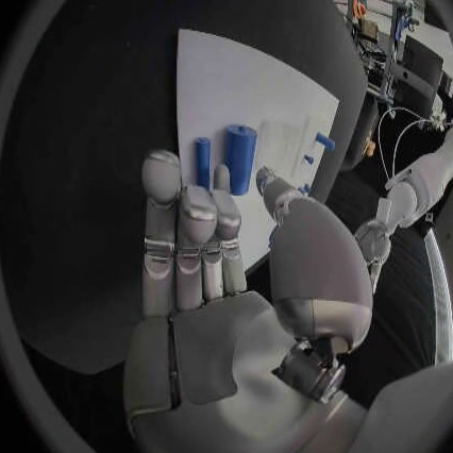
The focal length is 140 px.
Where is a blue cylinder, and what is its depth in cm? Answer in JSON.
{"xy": [239, 139], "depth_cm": 12.9}
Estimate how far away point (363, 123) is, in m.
0.928
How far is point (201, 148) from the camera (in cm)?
11.9
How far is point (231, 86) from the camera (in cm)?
12.3
